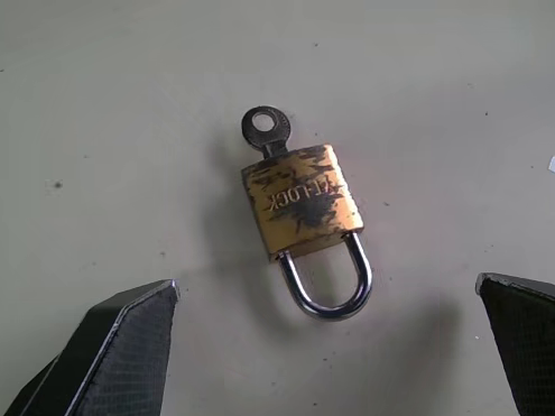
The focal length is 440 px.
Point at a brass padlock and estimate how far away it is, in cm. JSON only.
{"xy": [304, 208], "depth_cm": 10.1}
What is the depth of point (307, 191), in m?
0.10
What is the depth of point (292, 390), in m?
0.10
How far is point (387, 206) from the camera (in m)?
0.12
